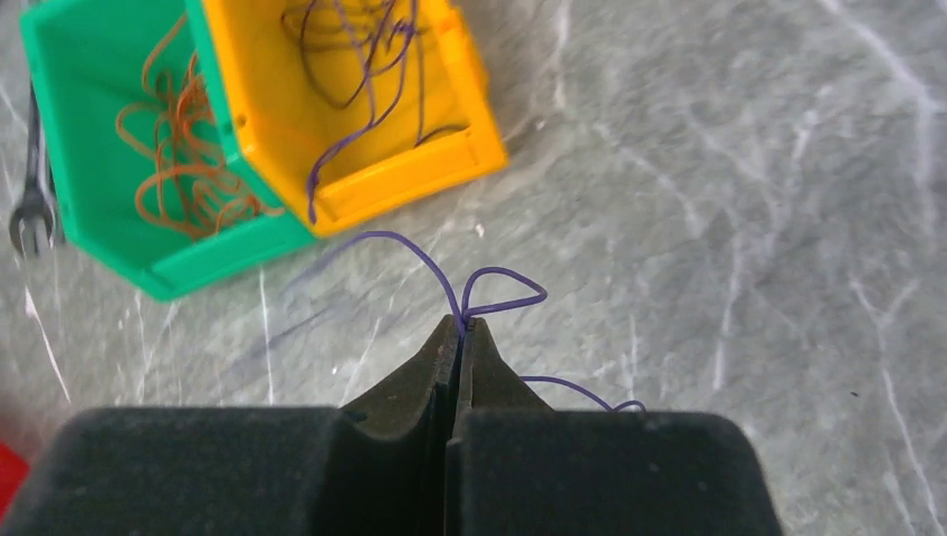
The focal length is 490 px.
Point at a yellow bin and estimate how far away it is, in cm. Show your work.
Pixel: (290, 117)
Opposite edges: (223, 124), (485, 84)
Size in pixels = √((485 − 223)² + (124 − 84)²) = 265 px
Real size ≈ 13.4 cm
Distance = focal length × real size / size in pixels = 490 × 13.4 / 265 = 24.8 cm
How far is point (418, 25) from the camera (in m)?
0.301
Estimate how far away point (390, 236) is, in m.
0.304
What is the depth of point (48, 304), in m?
0.372
